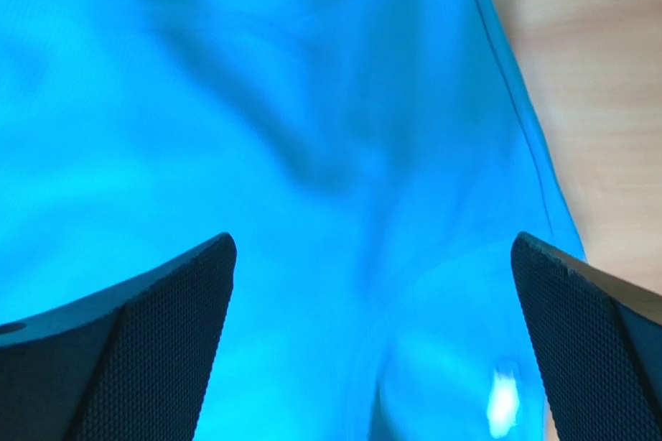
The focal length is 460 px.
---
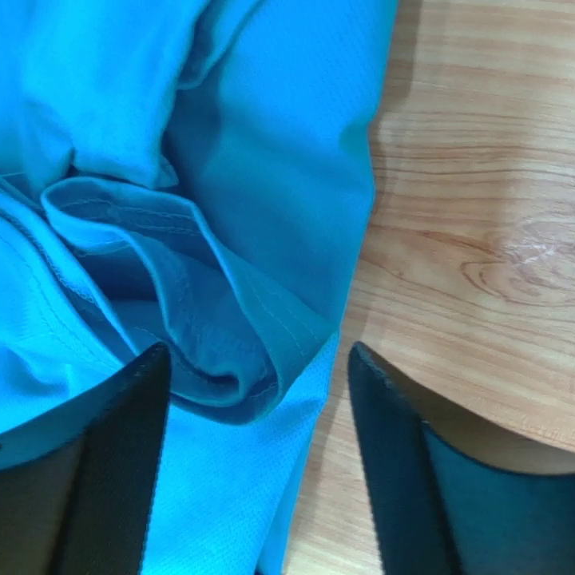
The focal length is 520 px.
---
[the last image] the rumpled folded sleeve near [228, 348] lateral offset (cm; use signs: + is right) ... -1.0
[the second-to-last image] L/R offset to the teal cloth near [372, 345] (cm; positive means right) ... -0.2
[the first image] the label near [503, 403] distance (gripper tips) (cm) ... 15.5
